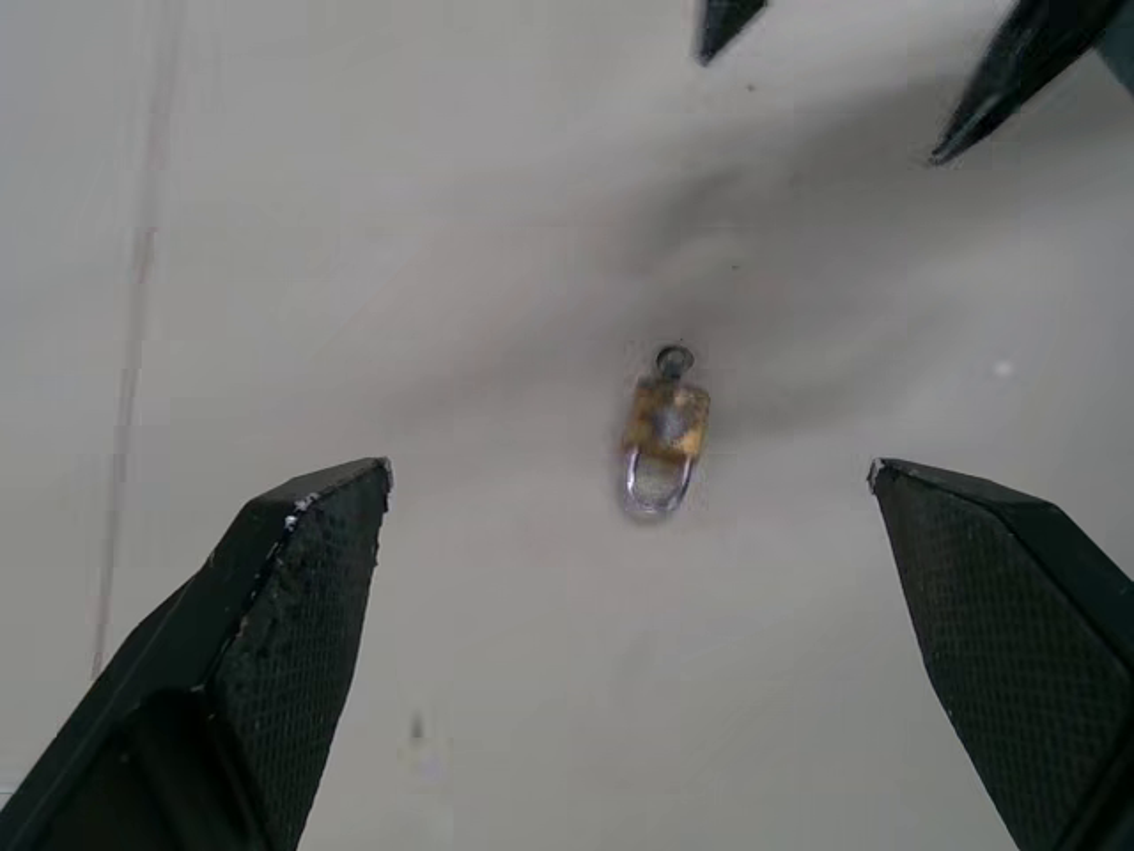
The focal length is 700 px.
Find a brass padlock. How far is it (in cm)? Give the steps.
Position in the image: (667, 421)
Endpoints: (628, 422), (702, 441)
Span in the image = √((702 - 628)² + (441 - 422)²) = 76 px
True span ≈ 2.2 cm
Depth = focal length · true span / span in the image = 700 · 2.2 / 76 = 20.3 cm
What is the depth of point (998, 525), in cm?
7.3
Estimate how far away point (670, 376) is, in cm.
21.4
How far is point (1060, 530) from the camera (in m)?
0.071
